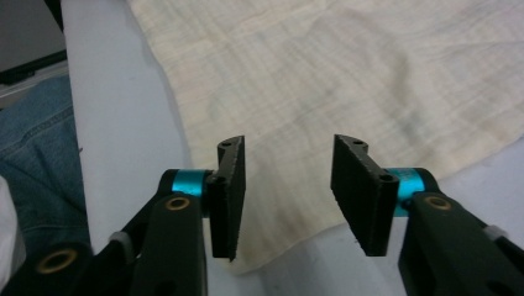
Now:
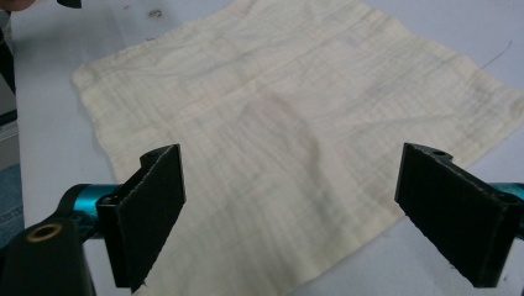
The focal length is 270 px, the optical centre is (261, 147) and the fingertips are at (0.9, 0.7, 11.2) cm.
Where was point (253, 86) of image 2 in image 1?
[324, 3]
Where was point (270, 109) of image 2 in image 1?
[345, 24]
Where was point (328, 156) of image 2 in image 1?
[418, 72]
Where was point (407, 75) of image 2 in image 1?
out of view
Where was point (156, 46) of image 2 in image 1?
out of view
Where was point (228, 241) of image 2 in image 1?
[301, 151]
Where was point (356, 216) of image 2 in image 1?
[453, 139]
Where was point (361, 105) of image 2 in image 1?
[456, 25]
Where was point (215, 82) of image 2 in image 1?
out of view
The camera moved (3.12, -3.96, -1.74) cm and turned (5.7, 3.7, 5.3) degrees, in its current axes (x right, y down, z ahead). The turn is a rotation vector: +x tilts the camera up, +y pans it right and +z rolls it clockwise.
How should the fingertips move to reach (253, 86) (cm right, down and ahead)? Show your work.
Same point in image 1: (324, 3)
Lens distortion: small
With the camera's turn undone = (324, 3) rotated by (-5.7, -3.7, -5.3) degrees = (292, 33)
Shift in y = 33 - 86 = -53 px
Pixels from centre = 33 - 147 = -114 px
Depth = (focal length × move down - pixels from centre × move ahead) / shift = (270 × (-3.96) - (-114) × (-1.74)) / (-53) = (-1069.2 - 198.36) / (-53) = -1267.56 / (-53) = 23.9 cm
Right of the camera = (x - centre x) × depth / focal length = (253 - 261) × 23.9 / 270 = -0.7 cm
Down from the camera = (y - centre y) × depth / focal length = (86 - 147) × 23.9 / 270 = -5.4 cm
From the fingertips = (right, down, depth) - fingertips = (-0.7, -5.4, 23.9) - (0.9, 0.7, 11.2) = (-1.6, -6.1, 12.7) cm
If I closed now, would that point be between the fingertips? no
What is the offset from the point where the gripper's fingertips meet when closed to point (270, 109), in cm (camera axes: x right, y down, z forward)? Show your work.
Same point in image 1: (345, 24)
Lens distortion: small
With the camera's turn undone = (345, 24) rotated by (-5.7, -3.7, -5.3) degrees = (314, 51)
Shift in y = 51 - 109 = -58 px
Pixels from centre = 51 - 147 = -96 px
Depth = (focal length × move down - pixels from centre × move ahead) / shift = (270 × (-3.96) - (-96) × (-1.74)) / (-58) = (-1069.2 - 167.04) / (-58) = -1236.24 / (-58) = 21.3 cm
Right of the camera = (x - centre x) × depth / focal length = (270 - 261) × 21.3 / 270 = 0.7 cm
Down from the camera = (y - centre y) × depth / focal length = (109 - 147) × 21.3 / 270 = -3.0 cm
From the fingertips = (right, down, depth) - fingertips = (0.7, -3.0, 21.3) - (0.9, 0.7, 11.2) = (-0.2, -3.7, 10.1) cm
If I closed now, would that point be between the fingertips? no
